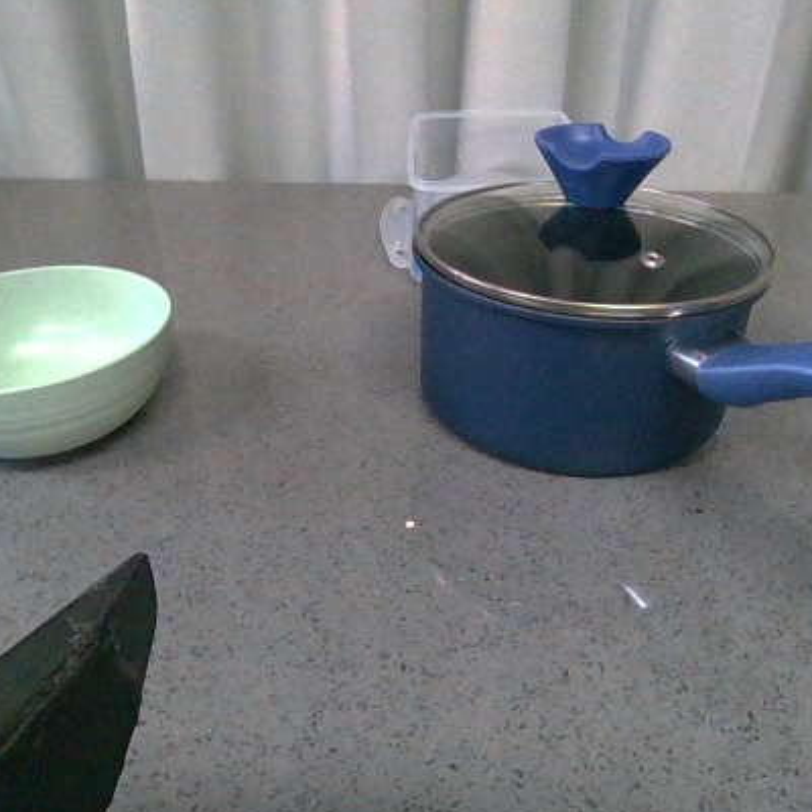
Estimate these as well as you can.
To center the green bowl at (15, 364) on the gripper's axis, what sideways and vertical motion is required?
left 219 millimetres / down 132 millimetres
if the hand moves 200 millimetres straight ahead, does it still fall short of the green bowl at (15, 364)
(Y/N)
Y
